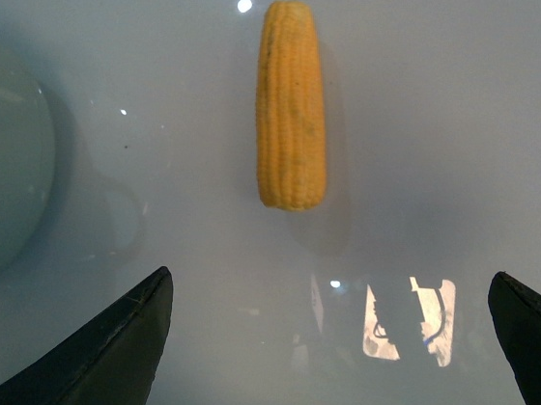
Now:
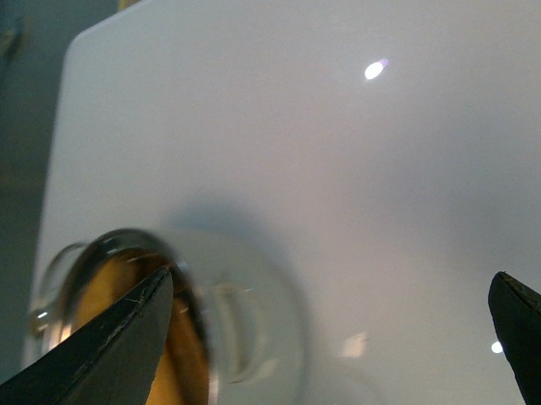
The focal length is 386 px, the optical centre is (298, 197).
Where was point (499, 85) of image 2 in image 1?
out of view
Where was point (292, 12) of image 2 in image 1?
out of view
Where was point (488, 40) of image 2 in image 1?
out of view
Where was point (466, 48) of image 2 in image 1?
out of view
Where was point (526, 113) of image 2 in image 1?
out of view
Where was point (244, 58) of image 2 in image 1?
out of view
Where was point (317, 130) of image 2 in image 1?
out of view
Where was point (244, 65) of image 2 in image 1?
out of view
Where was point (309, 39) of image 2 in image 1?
out of view
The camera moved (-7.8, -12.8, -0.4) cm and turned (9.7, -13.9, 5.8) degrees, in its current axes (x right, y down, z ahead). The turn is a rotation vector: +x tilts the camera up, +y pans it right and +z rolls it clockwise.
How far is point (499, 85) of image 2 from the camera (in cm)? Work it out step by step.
Same point in image 1: out of view, so can't triangulate
Depth ≈ 36.5 cm
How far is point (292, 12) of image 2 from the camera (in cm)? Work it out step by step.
Same point in image 1: out of view, so can't triangulate
Depth ≈ 50.2 cm
